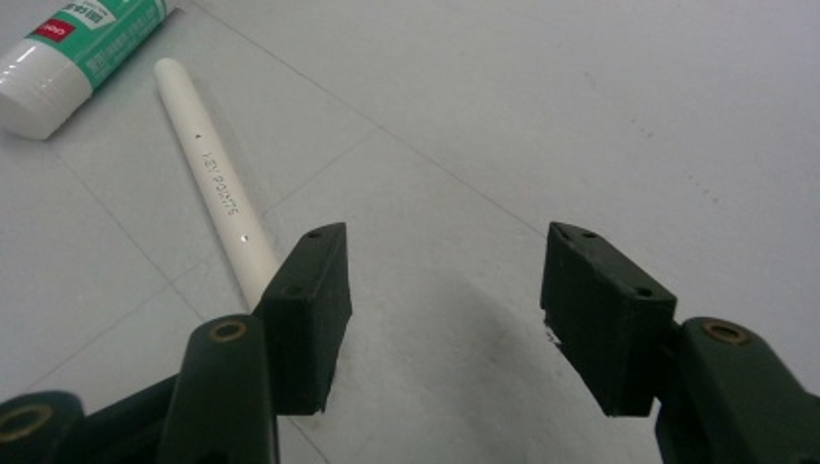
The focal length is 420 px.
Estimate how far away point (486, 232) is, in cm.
14.2
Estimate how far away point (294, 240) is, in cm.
13.8
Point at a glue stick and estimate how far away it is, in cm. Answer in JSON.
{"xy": [86, 47], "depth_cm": 15.8}
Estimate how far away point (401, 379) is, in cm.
11.6
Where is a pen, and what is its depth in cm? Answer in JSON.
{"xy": [215, 180], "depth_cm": 13.4}
